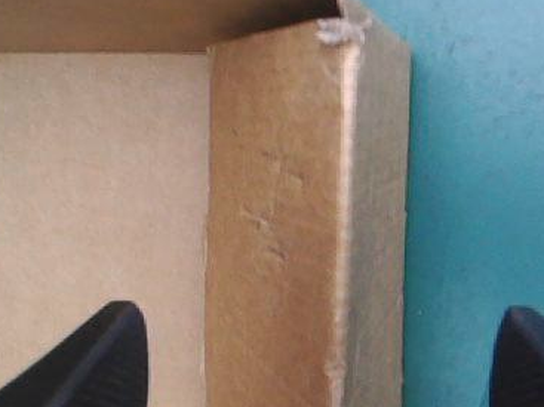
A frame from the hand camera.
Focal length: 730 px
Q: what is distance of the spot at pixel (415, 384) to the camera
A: The spot at pixel (415, 384) has a depth from the camera of 26.8 centimetres.
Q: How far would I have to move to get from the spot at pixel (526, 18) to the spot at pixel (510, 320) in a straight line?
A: The spot at pixel (526, 18) and the spot at pixel (510, 320) sit about 16.6 centimetres from each other.
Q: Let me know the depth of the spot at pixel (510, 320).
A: The range from the camera to the spot at pixel (510, 320) is 11.2 centimetres.
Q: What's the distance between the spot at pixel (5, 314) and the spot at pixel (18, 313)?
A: The real-world distance between the spot at pixel (5, 314) and the spot at pixel (18, 313) is approximately 0.6 centimetres.
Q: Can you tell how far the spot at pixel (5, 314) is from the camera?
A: Relative to the camera, the spot at pixel (5, 314) sits at a depth of 31.2 centimetres.
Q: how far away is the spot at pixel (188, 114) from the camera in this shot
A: The camera's distance to the spot at pixel (188, 114) comes out to 28.1 centimetres.
